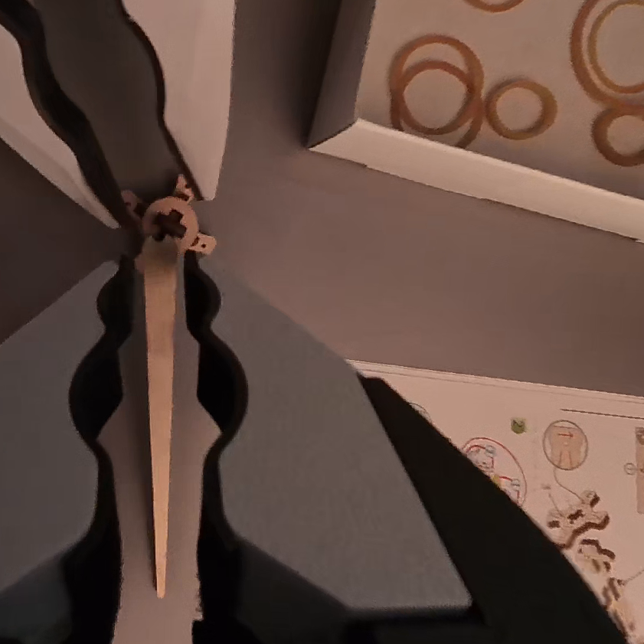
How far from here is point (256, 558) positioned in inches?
2.74

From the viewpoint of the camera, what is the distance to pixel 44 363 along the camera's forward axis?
0.298 ft

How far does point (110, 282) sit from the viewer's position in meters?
0.114

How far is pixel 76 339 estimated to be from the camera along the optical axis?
97mm

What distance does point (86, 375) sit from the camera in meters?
0.091

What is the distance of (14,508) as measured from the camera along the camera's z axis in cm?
6.8
